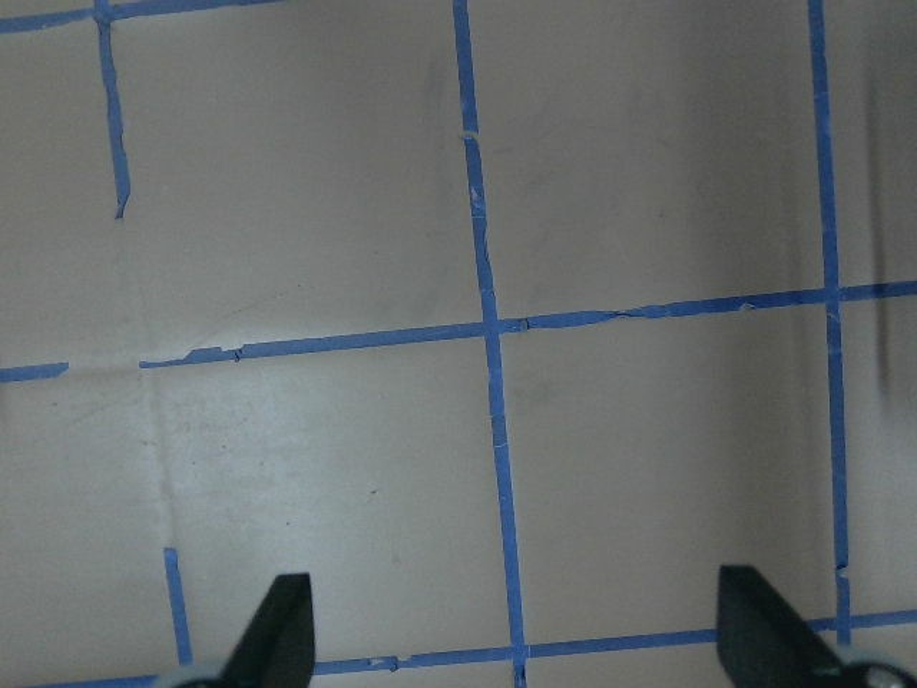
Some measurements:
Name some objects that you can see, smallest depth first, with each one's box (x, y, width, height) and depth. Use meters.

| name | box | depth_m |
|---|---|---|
| blue tape | [0, 9, 93, 25] | 0.452 |
| blue tape | [93, 0, 37, 219] | 0.455 |
| blue tape | [808, 0, 43, 645] | 0.460 |
| blue tape | [840, 281, 77, 20] | 0.462 |
| blue tape | [453, 0, 74, 688] | 0.468 |
| blue tape | [0, 363, 69, 21] | 0.475 |
| blue tape | [530, 629, 186, 29] | 0.487 |
| blue tape | [163, 548, 30, 117] | 0.490 |
| blue tape | [315, 648, 198, 27] | 0.492 |

